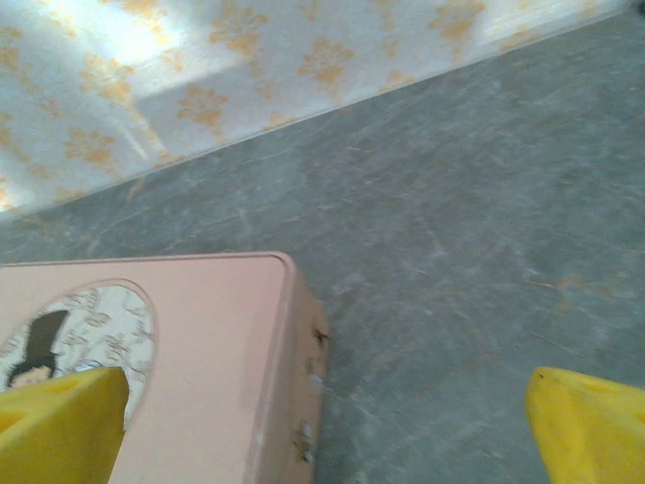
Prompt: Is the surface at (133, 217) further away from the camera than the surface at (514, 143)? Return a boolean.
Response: true

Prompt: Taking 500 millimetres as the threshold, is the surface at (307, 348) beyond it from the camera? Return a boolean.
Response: false

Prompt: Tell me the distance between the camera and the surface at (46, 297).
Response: around 251 millimetres

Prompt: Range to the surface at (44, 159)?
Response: around 450 millimetres

